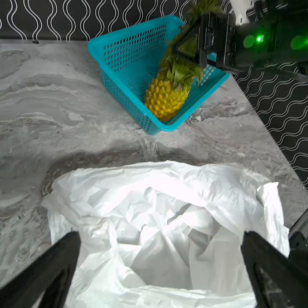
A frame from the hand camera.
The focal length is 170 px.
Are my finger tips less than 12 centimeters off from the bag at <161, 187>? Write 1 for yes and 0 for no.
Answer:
0
